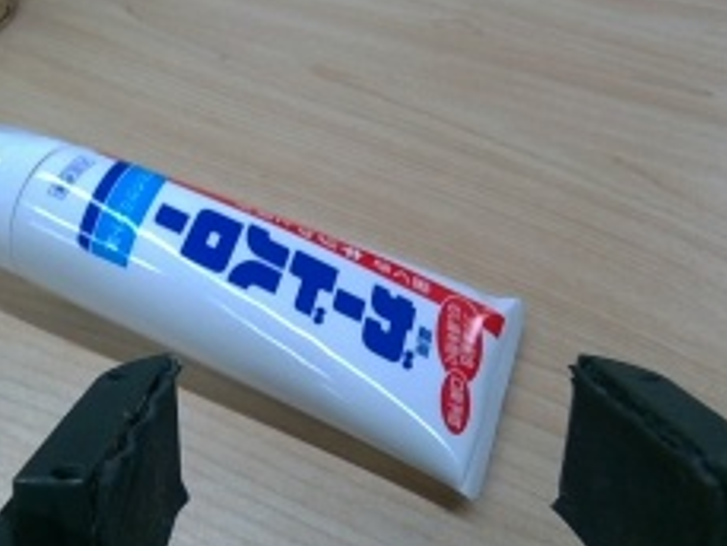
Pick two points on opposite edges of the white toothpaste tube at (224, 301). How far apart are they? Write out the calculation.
Real size ~ 4.1 cm
Edge pixels: (196, 358), (268, 213)
Size in pixels = sqrt((268 - 196)**2 + (358 - 213)**2) = 162 px
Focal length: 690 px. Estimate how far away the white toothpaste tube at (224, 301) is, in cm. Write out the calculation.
Distance from the camera = focal length * real size / size in pixels = 690 * 4.1 / 162 = 17.5 cm
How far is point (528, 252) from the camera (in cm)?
21.1
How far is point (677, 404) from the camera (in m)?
0.084
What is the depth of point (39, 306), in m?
0.196
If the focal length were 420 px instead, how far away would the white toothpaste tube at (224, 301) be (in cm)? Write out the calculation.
Distance from the camera = focal length * real size / size in pixels = 420 * 4.1 / 162 = 10.6 cm
